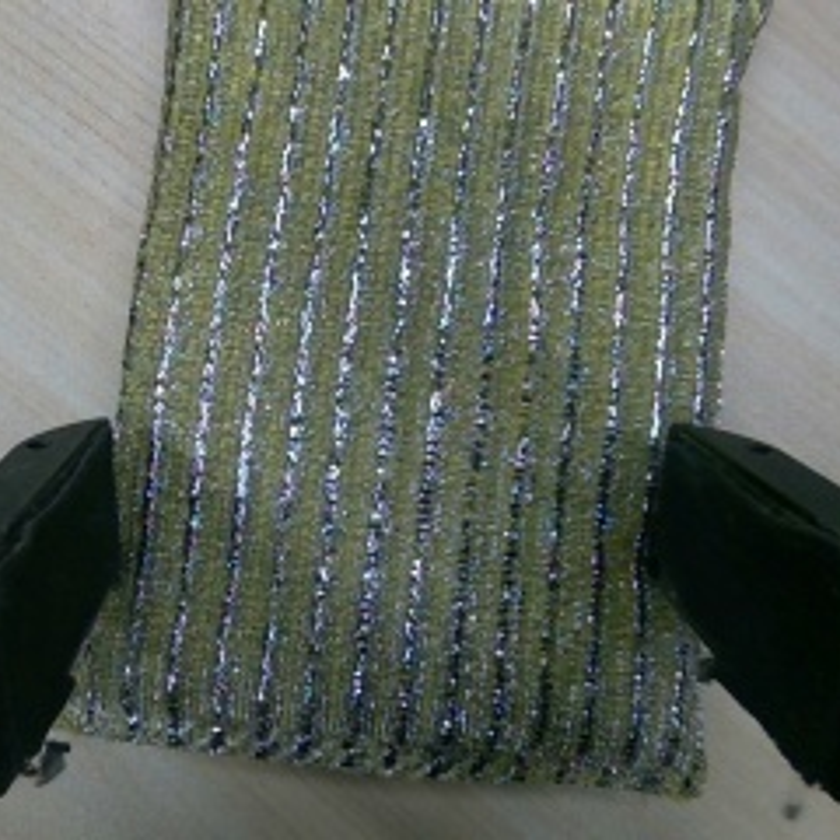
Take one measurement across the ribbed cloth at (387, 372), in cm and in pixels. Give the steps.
Real size ≈ 8.4 cm
Endpoints: (128, 352), (714, 398)
Size in pixels = √((714 - 128)² + (398 - 352)²) = 588 px
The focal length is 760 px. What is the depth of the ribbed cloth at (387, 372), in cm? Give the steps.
Distance = focal length · real size / size in pixels = 760 · 8.4 / 588 = 10.9 cm
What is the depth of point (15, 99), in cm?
12.4
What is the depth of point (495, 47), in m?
0.12
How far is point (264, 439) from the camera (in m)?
0.11
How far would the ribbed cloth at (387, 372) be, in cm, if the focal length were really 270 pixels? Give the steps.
Distance = focal length · real size / size in pixels = 270 · 8.4 / 588 = 3.9 cm
